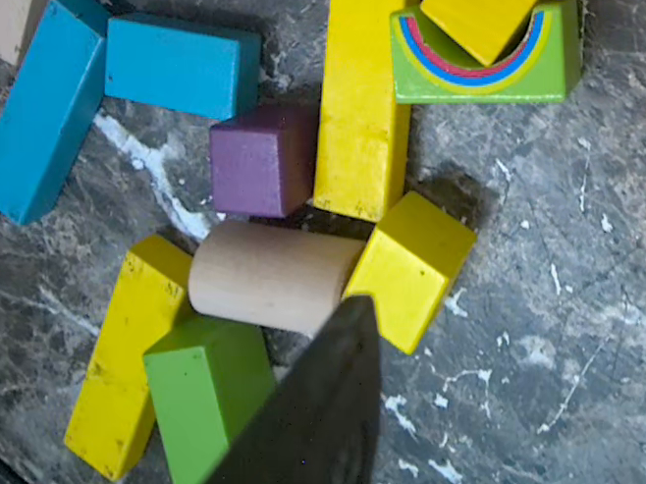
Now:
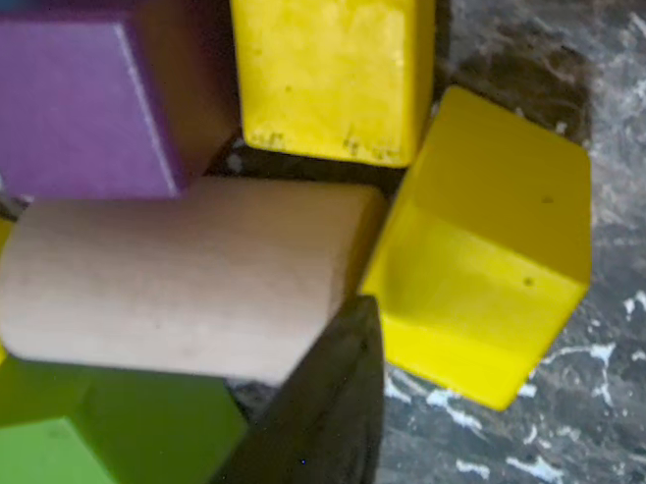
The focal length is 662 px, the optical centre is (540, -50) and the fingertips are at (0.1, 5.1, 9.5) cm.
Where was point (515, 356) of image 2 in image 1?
[415, 317]
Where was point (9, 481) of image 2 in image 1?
[165, 386]
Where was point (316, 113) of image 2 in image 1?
[345, 190]
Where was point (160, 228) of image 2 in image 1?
[269, 241]
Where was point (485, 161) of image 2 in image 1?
[417, 222]
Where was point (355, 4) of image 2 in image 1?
[368, 138]
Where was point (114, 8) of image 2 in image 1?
[274, 129]
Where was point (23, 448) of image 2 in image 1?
[178, 364]
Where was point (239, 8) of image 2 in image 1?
[322, 137]
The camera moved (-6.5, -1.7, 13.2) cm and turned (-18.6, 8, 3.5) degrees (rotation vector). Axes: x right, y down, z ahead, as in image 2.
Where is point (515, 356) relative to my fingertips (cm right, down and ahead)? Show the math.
Same point in image 1: (415, 317)
Lens distortion: small
With the camera's turn undone = (415, 317) rotated by (18.6, -8, -3.5) degrees = (351, 87)
Parallax in y = 87 - 356 = -269 px
Pixels from centre = 87 - (-50) = 137 px
Depth = (focal length * move down - pixels from centre * move ahead) / parallax = (662 * (-1.7) - 137 * 13.2) / (-269) = (-1125.4 - 1808.4) / (-269) = -2933.8 / (-269) = 10.9 cm
Right of the camera: about -0.4 cm
Down from the camera: about 6.2 cm
From the fingertips = (right, down, depth) - fingertips = (-0.4, 6.2, 10.9) - (0.1, 5.1, 9.5) = (-0.5, 1.1, 1.4) cm
Between the fingers? maybe
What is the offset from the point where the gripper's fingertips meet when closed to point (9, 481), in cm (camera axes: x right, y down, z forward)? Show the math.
Same point in image 1: (165, 386)
Lens distortion: small
With the camera's turn undone = (165, 386) rotated by (18.6, -8, -3.5) degrees = (121, 169)
Parallax in y = 169 - 481 = -312 px
Pixels from centre = 169 - (-50) = 219 px
Depth = (focal length * move down - pixels from centre * move ahead) / parallax = (662 * (-1.7) - 219 * 13.2) / (-312) = (-1125.4 - 2890.8) / (-312) = -4016.2 / (-312) = 12.9 cm
Right of the camera: about -10.4 cm
Down from the camera: about 9.7 cm
From the fingertips = (right, down, depth) - fingertips = (-10.4, 9.7, 12.9) - (0.1, 5.1, 9.5) = (-10.5, 4.6, 3.4) cm
Between the fingers? no
